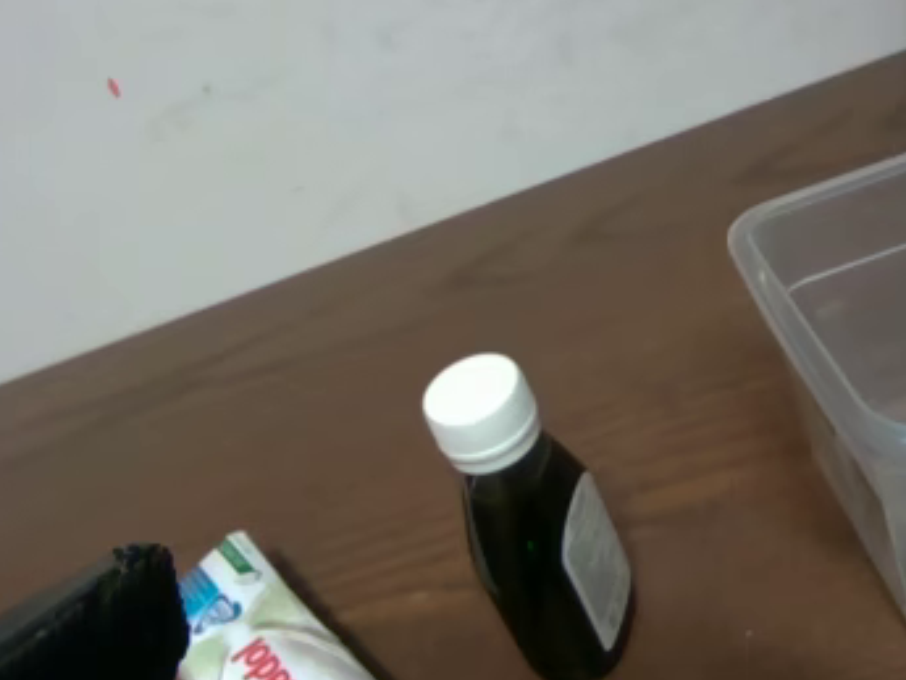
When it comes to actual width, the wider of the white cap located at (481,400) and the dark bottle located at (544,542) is the dark bottle.
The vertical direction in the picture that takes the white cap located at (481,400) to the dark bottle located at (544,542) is down.
